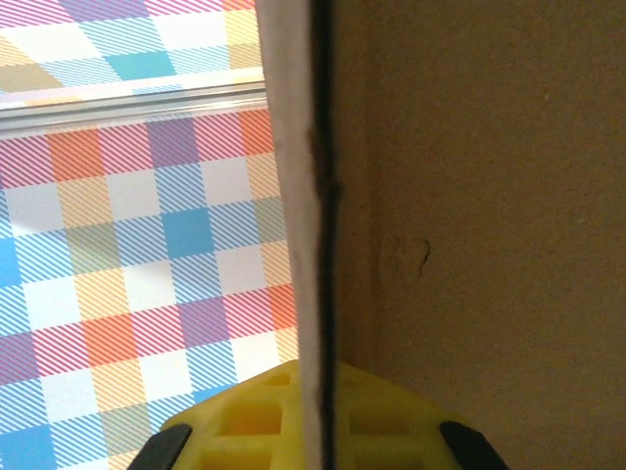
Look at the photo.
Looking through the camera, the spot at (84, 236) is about 70.9 cm away.
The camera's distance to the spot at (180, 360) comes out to 73.5 cm.
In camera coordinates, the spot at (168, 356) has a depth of 73.2 cm.
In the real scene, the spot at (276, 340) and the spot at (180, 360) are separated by 18.7 cm, point to point.
